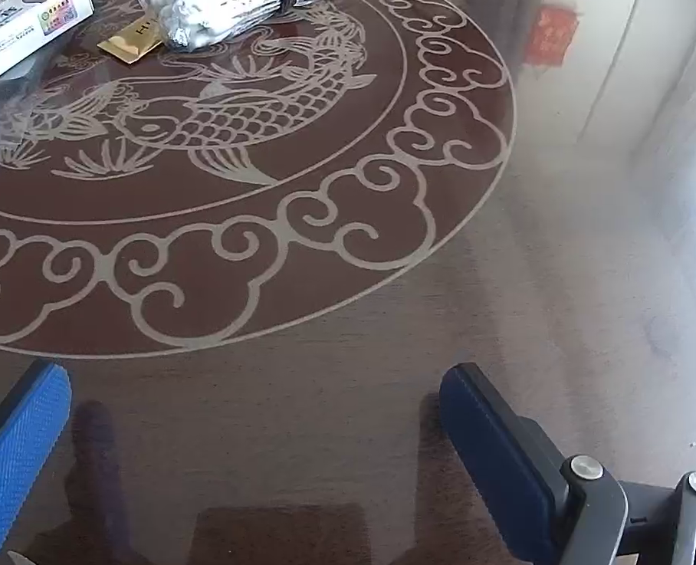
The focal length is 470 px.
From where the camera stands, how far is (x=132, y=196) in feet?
0.503

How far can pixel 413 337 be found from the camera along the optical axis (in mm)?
137

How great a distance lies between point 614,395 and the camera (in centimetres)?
13.3

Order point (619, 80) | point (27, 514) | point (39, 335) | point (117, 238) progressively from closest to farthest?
1. point (27, 514)
2. point (39, 335)
3. point (117, 238)
4. point (619, 80)

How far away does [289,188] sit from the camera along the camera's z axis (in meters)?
0.162

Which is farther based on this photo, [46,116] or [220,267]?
[46,116]

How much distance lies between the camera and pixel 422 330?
0.139 meters

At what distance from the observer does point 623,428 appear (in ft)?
0.419

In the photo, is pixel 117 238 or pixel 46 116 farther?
pixel 46 116

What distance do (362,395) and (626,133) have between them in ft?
0.641

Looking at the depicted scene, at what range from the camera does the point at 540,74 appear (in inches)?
8.89

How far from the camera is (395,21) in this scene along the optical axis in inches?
9.35

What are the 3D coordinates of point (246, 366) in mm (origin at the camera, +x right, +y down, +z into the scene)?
(-27, 23, 127)

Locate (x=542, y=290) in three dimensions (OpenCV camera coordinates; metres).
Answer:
(0.066, 0.004, 0.151)

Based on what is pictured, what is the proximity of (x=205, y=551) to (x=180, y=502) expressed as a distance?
1.4 centimetres

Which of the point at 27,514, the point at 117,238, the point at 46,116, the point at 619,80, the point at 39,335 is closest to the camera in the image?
the point at 27,514

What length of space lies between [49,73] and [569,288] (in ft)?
0.842

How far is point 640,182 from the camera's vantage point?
189 millimetres

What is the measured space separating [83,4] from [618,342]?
0.289 meters

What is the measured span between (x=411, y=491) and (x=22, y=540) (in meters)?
0.103

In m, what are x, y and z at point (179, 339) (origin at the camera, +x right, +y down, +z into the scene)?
(-0.047, 0.017, 0.128)
